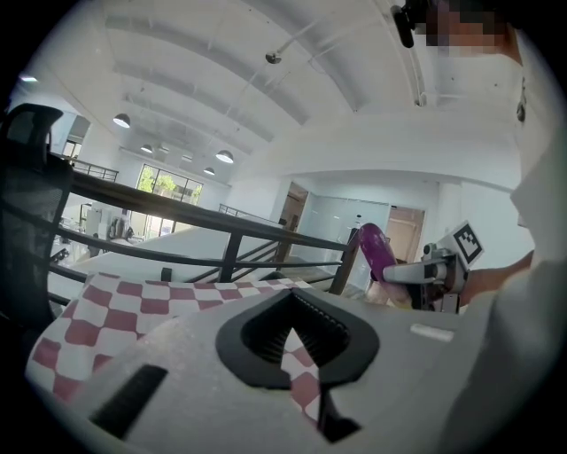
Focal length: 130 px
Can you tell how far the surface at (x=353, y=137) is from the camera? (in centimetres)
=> 204
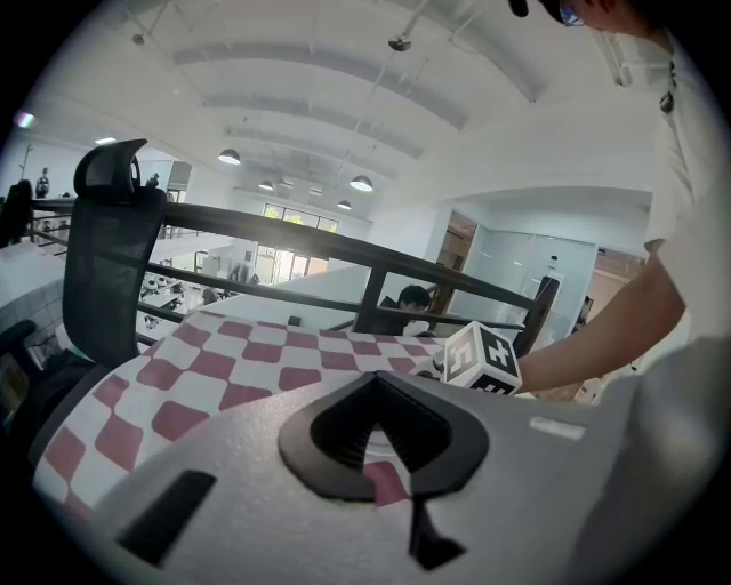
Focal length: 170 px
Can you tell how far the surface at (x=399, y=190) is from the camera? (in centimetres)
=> 434
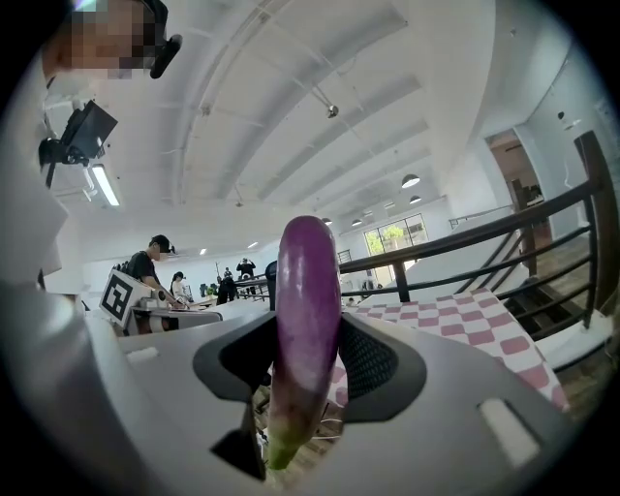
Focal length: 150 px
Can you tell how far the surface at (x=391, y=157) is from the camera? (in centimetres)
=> 393
